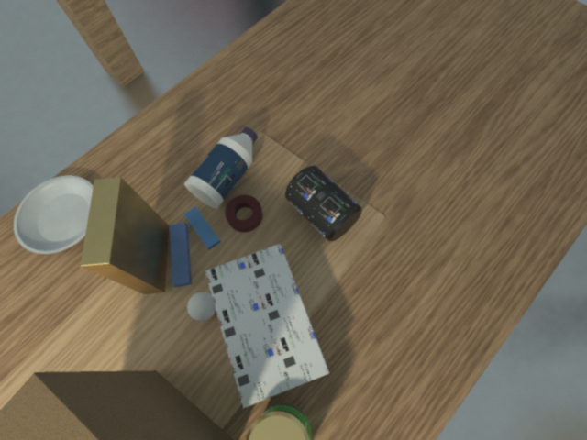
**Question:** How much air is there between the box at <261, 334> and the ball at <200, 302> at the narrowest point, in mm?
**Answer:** 6 mm

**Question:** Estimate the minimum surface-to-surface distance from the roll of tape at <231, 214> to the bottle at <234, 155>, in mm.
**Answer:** 9 mm

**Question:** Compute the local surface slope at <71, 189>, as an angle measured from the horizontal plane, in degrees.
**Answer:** 27 degrees

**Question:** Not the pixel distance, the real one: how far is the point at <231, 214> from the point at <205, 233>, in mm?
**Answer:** 53 mm

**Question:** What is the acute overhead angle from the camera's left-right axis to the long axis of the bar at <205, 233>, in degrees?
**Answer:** 53 degrees

